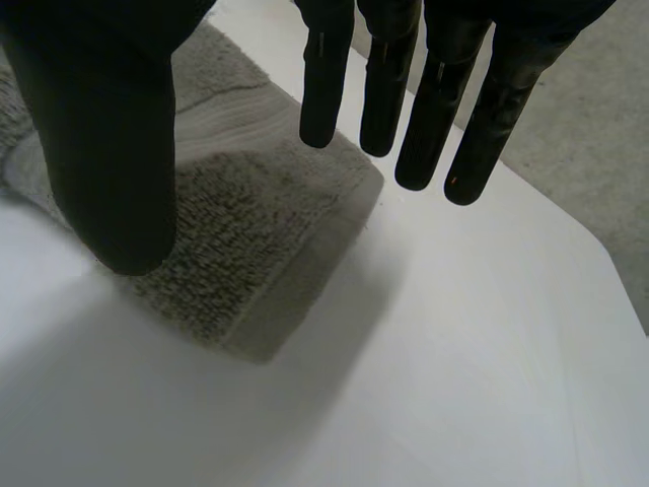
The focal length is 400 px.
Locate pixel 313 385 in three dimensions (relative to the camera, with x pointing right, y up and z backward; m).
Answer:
(-0.003, -0.052, -0.144)

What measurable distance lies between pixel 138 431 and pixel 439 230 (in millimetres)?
237

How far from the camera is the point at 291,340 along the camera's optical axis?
152mm

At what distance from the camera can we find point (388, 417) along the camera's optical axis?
0.151 meters

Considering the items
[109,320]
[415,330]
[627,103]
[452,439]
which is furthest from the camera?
[627,103]

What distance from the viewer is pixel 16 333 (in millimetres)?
107

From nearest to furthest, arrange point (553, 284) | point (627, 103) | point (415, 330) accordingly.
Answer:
point (415, 330)
point (553, 284)
point (627, 103)

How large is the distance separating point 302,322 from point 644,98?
1.886 ft

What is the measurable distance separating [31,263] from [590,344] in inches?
13.94

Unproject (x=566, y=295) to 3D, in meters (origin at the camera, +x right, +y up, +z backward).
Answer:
(0.213, -0.048, -0.345)

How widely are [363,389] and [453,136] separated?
1.527 feet

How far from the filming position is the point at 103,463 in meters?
0.097

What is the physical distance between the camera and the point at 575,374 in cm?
25.6

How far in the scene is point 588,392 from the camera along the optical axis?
9.86 inches

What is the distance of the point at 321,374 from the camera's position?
0.148 m

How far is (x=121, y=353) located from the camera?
0.383ft

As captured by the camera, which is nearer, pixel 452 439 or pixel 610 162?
pixel 452 439

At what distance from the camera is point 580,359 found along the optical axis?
0.900 feet

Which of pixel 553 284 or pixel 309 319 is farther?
pixel 553 284

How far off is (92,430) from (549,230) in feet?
1.589

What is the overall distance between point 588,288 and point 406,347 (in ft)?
1.016

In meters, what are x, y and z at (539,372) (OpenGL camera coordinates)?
(0.128, -0.078, -0.232)

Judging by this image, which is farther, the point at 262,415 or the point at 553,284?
the point at 553,284
